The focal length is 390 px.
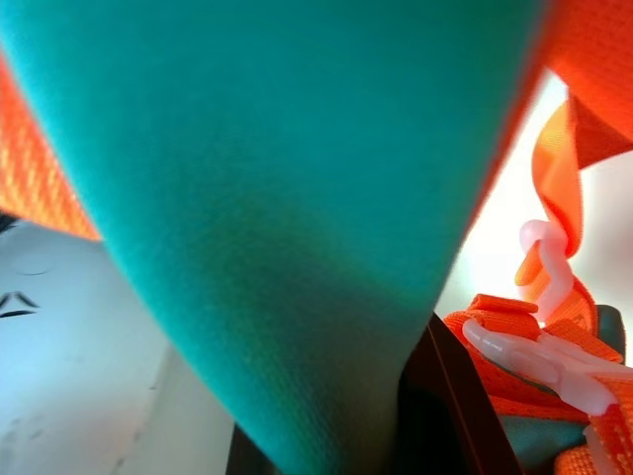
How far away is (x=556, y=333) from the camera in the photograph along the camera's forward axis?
118mm

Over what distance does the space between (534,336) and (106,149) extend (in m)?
0.116

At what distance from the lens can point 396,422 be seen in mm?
61

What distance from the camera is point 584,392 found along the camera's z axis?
8.9cm

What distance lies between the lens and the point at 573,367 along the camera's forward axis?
0.094 metres

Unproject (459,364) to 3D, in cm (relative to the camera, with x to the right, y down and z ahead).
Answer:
(2.5, 2.2, 6.6)

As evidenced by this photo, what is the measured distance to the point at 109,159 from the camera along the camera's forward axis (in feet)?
0.162

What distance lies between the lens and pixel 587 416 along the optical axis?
8.7 centimetres

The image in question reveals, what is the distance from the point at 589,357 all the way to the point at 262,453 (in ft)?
0.298

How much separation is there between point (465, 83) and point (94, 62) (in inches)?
1.99

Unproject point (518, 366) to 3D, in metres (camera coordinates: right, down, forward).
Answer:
(0.053, 0.033, 0.099)

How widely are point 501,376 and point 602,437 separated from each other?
2.3 cm

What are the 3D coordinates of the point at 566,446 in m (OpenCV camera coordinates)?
(0.057, 0.047, 0.086)

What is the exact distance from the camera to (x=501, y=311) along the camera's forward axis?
0.398 feet

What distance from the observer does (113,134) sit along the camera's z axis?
4.9 cm

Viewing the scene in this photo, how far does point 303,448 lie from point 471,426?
0.082ft

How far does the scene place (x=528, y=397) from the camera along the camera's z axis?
0.311 ft
